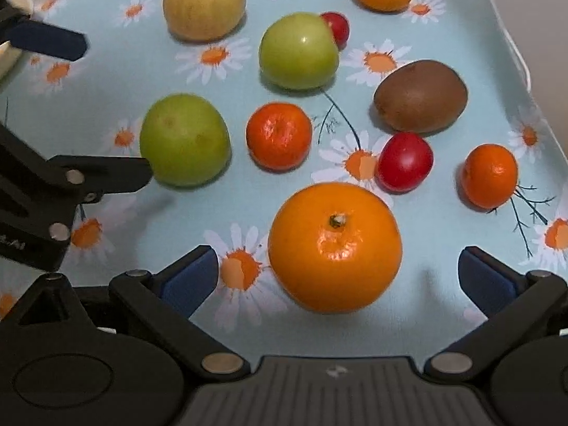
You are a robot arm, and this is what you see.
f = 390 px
Vertical direction in the photo, the large orange near column 335, row 246 to the kiwi near column 420, row 96: up.
The depth of the large orange near column 335, row 246 relative to the kiwi near column 420, row 96, from the camera's perspective: closer.
the way the kiwi near column 420, row 96 has to move sideways to be horizontally centred in the shot: left.
